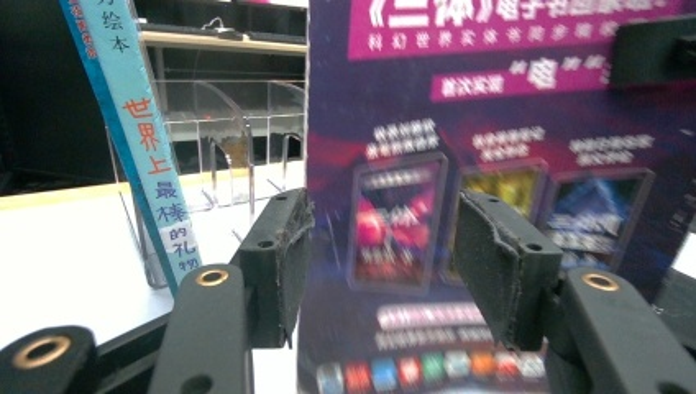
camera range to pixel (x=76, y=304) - 240 mm
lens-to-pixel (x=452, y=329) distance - 173 mm
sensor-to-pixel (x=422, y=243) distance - 161 mm
